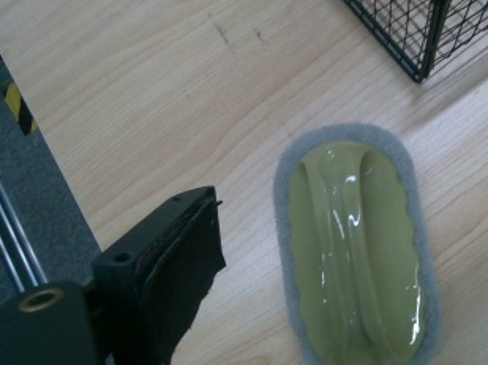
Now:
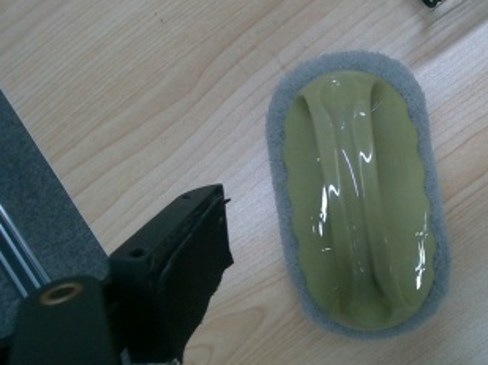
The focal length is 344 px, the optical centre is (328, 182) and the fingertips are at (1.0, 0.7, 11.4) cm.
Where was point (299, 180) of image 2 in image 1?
[299, 237]
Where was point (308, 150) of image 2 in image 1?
[306, 211]
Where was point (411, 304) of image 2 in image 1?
[401, 355]
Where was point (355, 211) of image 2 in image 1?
[345, 268]
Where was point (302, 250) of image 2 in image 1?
[302, 301]
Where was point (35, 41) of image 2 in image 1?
[84, 114]
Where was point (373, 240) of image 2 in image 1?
[362, 295]
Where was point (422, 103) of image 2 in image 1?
[410, 167]
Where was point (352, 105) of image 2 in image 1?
[344, 172]
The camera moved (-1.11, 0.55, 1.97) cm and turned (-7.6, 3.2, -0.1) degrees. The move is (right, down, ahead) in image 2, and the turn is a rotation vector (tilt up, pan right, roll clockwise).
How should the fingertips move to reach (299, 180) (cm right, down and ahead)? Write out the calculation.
In image 1: (299, 237)
Lens distortion: small
Without the rotation = (299, 237) rotated by (7.6, -3.2, 0.1) degrees = (280, 191)
Shift in x = 280 - 299 = -19 px
Pixels from centre = 280 - 328 = -48 px
Depth = (focal length × move right - pixels from centre × move ahead) / shift = (344 × (-1.11) - (-48) × 1.97) / (-19) = (-381.84 - (-94.56)) / (-19) = -287.28 / (-19) = 15.1 cm
Right of the camera = (x - centre x) × depth / focal length = (299 - 328) × 15.1 / 344 = -1.3 cm
Down from the camera = (y - centre y) × depth / focal length = (180 - 182) × 15.1 / 344 = -0.1 cm
Offset = (right, down, depth) - fingertips = (-1.3, -0.1, 15.1) - (1.0, 0.7, 11.4) = (-2.3, -0.8, 3.7) cm
Would the fingertips close on that exact spot? no
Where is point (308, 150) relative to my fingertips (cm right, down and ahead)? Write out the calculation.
In image 1: (306, 211)
Lens distortion: small
Without the rotation = (306, 211) rotated by (7.6, -3.2, 0.1) degrees = (287, 165)
Shift in x = 287 - 308 = -21 px
Pixels from centre = 287 - 328 = -41 px
Depth = (focal length × move right - pixels from centre × move ahead) / shift = (344 × (-1.11) - (-41) × 1.97) / (-21) = (-381.84 - (-80.77)) / (-21) = -301.07 / (-21) = 14.3 cm
Right of the camera = (x - centre x) × depth / focal length = (308 - 328) × 14.3 / 344 = -0.8 cm
Down from the camera = (y - centre y) × depth / focal length = (150 - 182) × 14.3 / 344 = -1.3 cm
Offset = (right, down, depth) - fingertips = (-0.8, -1.3, 14.3) - (1.0, 0.7, 11.4) = (-1.8, -2.0, 2.9) cm
Would the fingertips close on that exact spot? no
